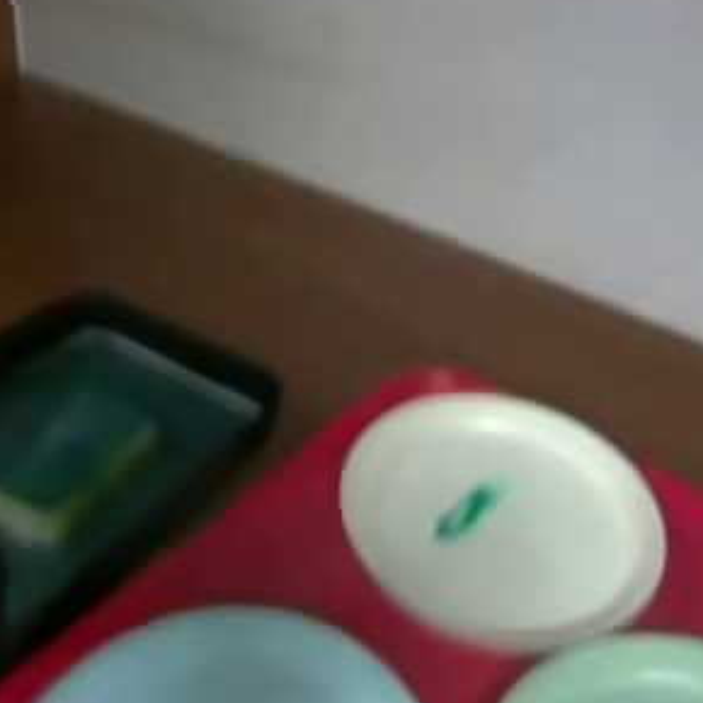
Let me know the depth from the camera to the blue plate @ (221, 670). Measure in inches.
The depth is 14.6 inches.
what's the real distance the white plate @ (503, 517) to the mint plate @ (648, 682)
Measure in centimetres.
They're about 12.2 centimetres apart.
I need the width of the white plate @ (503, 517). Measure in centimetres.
The white plate @ (503, 517): about 18.8 centimetres.
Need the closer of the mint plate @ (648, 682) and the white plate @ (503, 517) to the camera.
The mint plate, by the look of it.
